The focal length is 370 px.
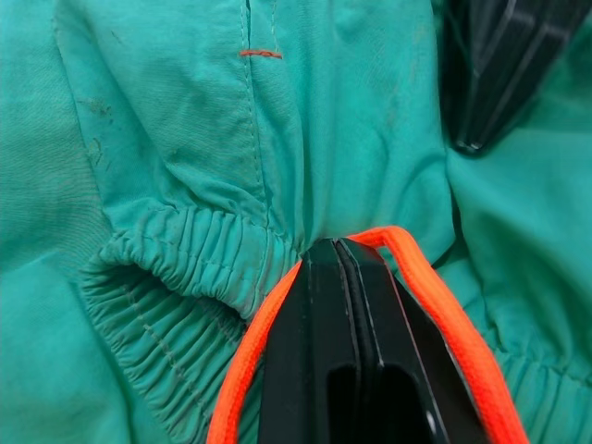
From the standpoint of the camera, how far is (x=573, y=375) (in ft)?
0.259

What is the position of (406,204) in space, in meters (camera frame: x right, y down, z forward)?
(0.031, -0.005, 0.101)

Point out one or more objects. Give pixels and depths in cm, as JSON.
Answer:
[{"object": "gathered waistband", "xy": [167, 268], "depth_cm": 8.3}, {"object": "drawstring", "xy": [436, 295], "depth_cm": 7.0}]

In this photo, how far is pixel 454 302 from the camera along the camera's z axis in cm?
6.9

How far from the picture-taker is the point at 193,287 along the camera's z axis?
84 millimetres

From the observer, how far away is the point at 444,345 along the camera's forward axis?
64 millimetres

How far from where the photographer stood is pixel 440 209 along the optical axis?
0.099 meters

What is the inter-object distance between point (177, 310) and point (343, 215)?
0.049 metres

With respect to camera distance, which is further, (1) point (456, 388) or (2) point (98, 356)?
(2) point (98, 356)

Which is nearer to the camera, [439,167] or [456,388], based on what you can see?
[456,388]

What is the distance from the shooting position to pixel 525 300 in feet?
0.295

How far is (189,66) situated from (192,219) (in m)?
0.039

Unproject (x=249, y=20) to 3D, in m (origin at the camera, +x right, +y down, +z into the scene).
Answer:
(-0.012, -0.052, 0.093)

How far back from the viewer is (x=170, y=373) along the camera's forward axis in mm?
82

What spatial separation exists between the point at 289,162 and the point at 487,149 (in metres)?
0.058

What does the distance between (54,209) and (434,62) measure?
4.41 inches

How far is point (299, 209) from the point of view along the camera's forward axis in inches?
3.78
